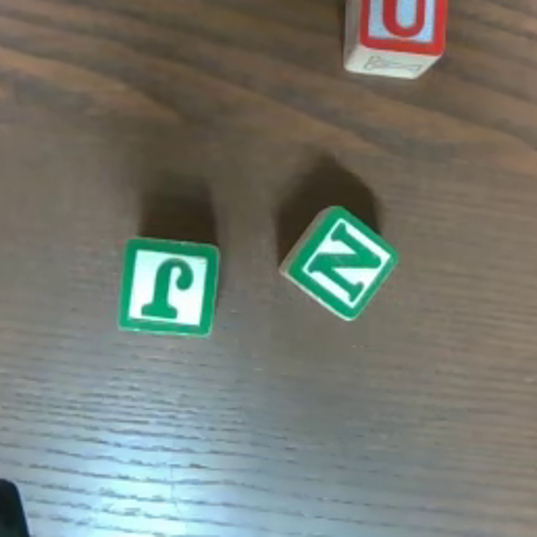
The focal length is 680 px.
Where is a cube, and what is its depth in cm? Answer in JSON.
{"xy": [171, 269], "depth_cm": 22.0}
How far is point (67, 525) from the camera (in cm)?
24.8
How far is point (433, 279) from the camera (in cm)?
26.7
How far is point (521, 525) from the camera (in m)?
0.277
